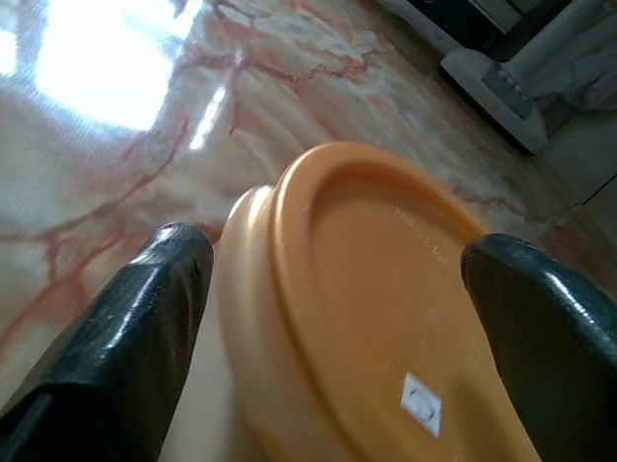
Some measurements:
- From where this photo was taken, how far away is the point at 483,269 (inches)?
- 3.6 in from the camera.
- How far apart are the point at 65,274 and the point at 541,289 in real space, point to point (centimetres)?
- I get 12.7 cm.
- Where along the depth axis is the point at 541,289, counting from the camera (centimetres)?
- The depth is 7.1 cm.
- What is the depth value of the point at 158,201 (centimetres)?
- It's about 15.9 cm away.
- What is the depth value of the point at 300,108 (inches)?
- Approximately 10.8 in.
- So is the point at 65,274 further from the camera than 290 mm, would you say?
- nope
